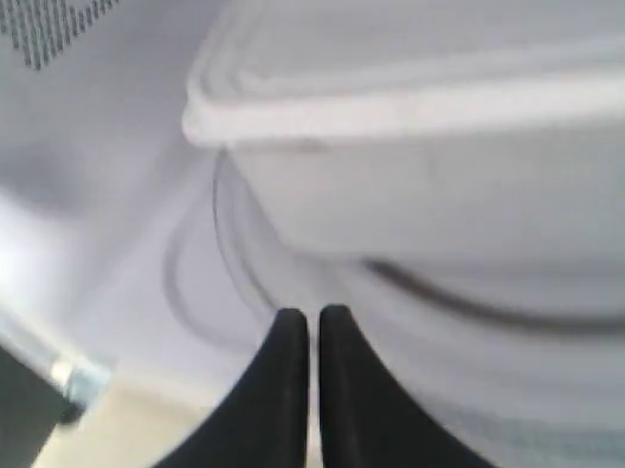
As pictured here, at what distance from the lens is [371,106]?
0.111 m

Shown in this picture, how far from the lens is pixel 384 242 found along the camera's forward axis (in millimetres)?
152

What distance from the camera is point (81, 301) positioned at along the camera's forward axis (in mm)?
200

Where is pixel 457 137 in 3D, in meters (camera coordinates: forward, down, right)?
(0.116, -0.019, 0.029)

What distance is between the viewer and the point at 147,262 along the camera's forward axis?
20.2 centimetres

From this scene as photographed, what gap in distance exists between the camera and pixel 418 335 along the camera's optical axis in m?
0.148

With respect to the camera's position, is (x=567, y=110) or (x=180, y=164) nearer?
(x=567, y=110)

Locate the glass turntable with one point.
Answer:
(491,348)

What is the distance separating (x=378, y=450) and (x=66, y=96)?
181mm

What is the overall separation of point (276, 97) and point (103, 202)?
0.116m

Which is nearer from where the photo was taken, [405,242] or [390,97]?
[390,97]

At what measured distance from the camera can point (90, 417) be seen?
23.8 cm

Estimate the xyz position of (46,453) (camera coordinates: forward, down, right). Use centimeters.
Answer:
(23.3, 8.4, -10.2)

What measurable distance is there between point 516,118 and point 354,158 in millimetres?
36

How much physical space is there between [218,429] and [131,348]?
0.387ft

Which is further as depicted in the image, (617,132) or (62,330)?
(62,330)

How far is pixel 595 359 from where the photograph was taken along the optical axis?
132 millimetres

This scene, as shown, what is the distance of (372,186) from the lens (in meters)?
0.135
